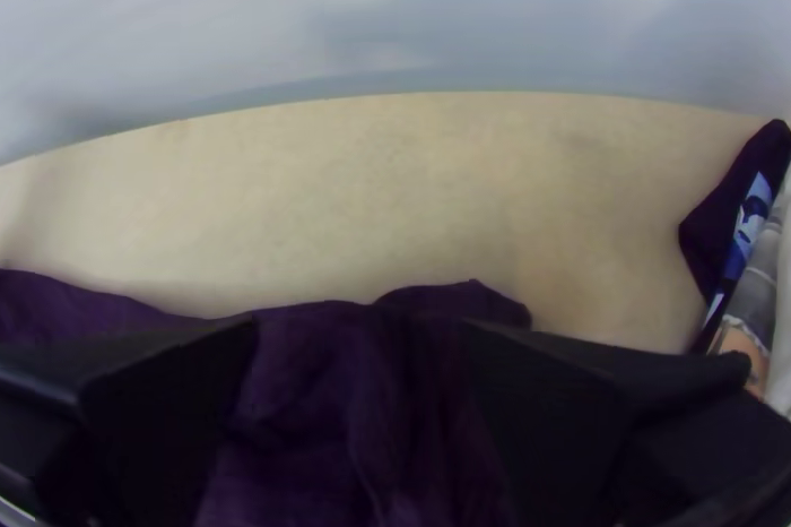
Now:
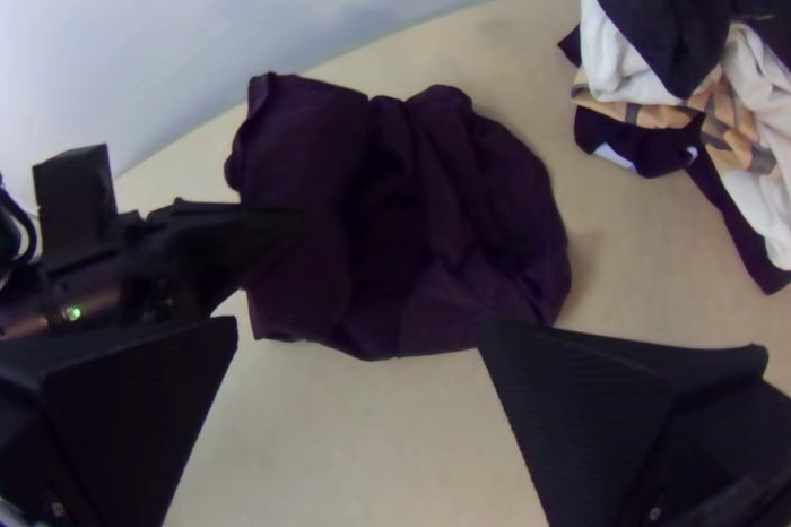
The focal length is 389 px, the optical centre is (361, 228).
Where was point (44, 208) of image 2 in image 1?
moved
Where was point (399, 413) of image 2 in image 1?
out of view
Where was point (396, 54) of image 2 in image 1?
[401, 134]
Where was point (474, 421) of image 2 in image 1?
out of view
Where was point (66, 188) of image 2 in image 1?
moved
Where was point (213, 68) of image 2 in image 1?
[99, 63]
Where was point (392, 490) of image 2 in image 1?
out of view
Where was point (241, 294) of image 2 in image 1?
hidden
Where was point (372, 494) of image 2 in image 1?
out of view
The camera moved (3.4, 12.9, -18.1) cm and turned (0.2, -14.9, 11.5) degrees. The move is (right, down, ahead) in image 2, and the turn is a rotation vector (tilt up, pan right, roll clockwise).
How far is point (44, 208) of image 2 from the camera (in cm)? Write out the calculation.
Match in image 1: it moved, so can't triangulate
Depth: about 14.1 cm
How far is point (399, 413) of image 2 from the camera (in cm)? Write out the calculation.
Match in image 1: out of view, so can't triangulate
Depth: about 30.2 cm
